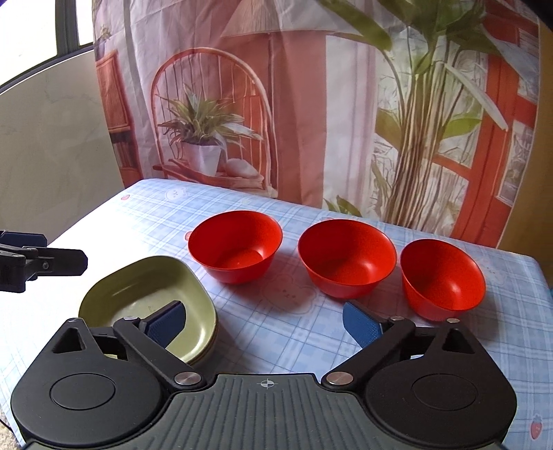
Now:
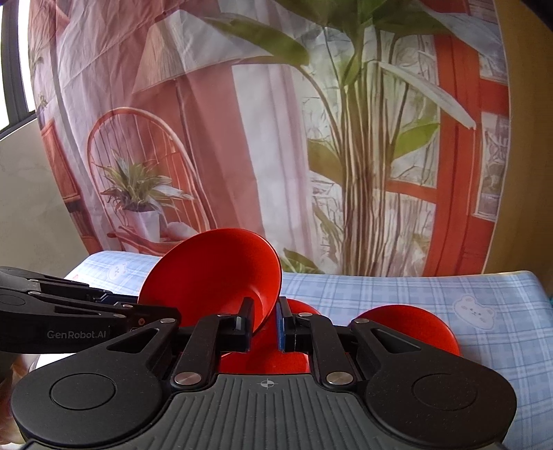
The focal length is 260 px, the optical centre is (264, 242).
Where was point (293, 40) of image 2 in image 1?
[381, 29]
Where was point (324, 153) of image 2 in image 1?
[389, 122]
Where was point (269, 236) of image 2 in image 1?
[326, 182]
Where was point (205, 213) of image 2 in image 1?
[270, 154]
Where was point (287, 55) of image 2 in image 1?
[374, 39]
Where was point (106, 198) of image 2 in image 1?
[164, 130]
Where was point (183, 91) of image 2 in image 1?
[275, 45]
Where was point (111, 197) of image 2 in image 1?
[169, 129]
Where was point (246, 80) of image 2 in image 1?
[336, 50]
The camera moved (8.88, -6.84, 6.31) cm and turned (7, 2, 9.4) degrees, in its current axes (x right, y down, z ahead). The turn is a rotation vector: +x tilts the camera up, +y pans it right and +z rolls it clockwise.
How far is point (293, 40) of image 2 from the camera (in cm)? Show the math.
Match in image 1: (381, 29)
Lens distortion: too large to triangulate
Depth ≈ 27.4 cm
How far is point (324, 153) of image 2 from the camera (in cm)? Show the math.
Match in image 1: (389, 122)
Lens distortion: too large to triangulate
Depth ≈ 36.1 cm
